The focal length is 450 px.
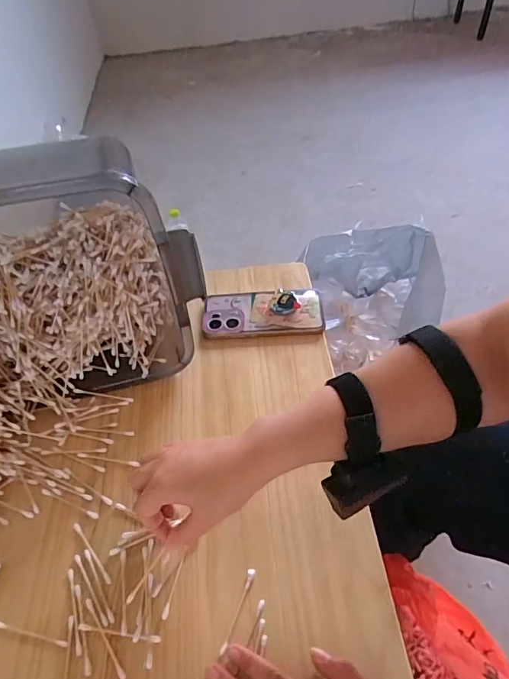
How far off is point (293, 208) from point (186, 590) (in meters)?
1.612

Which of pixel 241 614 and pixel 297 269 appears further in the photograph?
pixel 297 269

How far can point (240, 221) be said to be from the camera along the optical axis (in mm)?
1695

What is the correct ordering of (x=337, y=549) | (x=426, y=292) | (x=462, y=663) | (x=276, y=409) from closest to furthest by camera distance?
(x=337, y=549) → (x=276, y=409) → (x=462, y=663) → (x=426, y=292)

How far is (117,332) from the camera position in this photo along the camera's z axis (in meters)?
0.522

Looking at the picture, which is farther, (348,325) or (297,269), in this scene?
(348,325)

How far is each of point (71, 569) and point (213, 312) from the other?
13.36 inches

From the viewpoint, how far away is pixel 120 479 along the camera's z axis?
0.469 m

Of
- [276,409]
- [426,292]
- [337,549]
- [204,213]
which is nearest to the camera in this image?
[337,549]

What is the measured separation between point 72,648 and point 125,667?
1.99 inches

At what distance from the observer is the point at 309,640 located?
36.5cm

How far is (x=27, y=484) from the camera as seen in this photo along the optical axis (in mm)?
467

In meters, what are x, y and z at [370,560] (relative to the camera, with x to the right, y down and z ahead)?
(0.107, 0.204, 0.404)

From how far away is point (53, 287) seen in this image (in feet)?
1.695

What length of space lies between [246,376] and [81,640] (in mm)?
308

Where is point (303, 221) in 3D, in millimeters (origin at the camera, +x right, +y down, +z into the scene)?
(198, -474, 1805)

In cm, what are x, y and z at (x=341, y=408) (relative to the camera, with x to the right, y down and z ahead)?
(6.8, 5.3, 34.4)

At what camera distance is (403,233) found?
1.135 m

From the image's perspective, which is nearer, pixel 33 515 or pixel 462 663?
pixel 33 515

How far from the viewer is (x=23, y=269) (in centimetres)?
52.5

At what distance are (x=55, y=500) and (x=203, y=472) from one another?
19.9cm

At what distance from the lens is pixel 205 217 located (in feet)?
5.516

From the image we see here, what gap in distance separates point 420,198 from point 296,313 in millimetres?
1354
